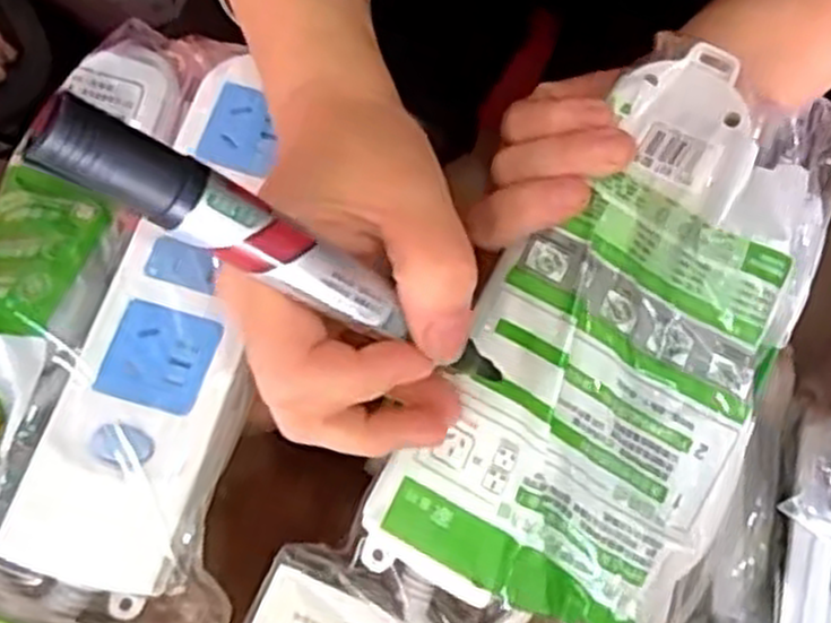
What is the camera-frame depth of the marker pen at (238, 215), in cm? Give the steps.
Opposite edges: (33, 121), (402, 312)
True size across the view ≈ 11.2 cm
Size in pixels = √((402 - 33)² + (312 - 121)²) = 416 px
Focal length ≈ 890 px
Distance from the camera = focal length · true size / size in pixels = 890 · 11.2 / 416 = 24.0 cm
